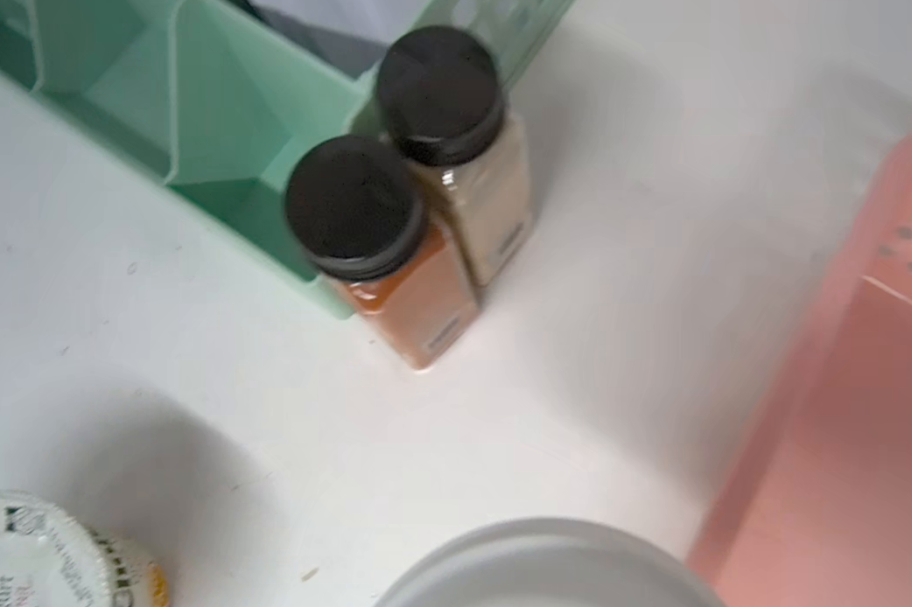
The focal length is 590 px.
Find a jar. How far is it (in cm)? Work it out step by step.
Position in the image: (370, 236)
Opposite edges: (332, 284), (431, 215)
Apparent size = √((431 - 332)² + (284 - 215)²) = 121 px
Real size ≈ 3.8 cm
Depth = focal length × real size / apparent size = 590 × 3.8 / 121 = 18.5 cm
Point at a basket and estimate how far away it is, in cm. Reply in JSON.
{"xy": [96, 6], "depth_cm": 27.1}
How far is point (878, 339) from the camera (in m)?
0.279
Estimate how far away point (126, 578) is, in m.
0.226
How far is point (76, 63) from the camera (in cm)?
28.2
